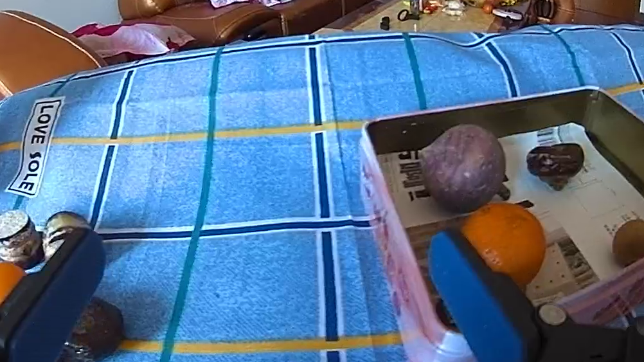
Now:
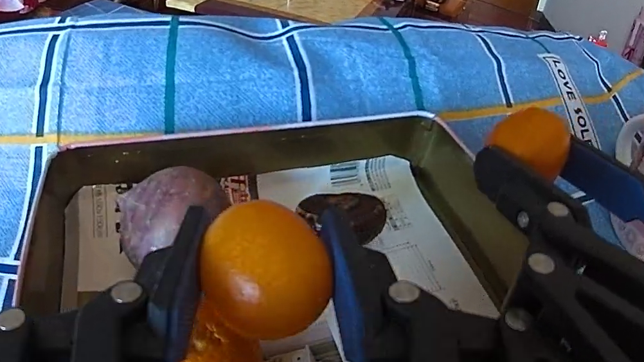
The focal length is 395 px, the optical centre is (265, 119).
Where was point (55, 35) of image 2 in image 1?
[312, 48]
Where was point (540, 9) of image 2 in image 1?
[643, 10]
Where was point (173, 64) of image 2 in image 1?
[417, 66]
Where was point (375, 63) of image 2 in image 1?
[549, 58]
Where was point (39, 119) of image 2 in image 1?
[315, 112]
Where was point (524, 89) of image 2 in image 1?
out of view
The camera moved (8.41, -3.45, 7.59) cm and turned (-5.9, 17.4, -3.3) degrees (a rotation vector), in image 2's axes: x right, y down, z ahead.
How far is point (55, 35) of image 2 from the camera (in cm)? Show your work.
In image 1: (312, 48)
Lens distortion: too large to triangulate
Estimated depth: about 22.6 cm
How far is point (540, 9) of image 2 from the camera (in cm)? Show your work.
In image 1: (643, 10)
Lens distortion: too large to triangulate
Estimated depth: about 332.7 cm
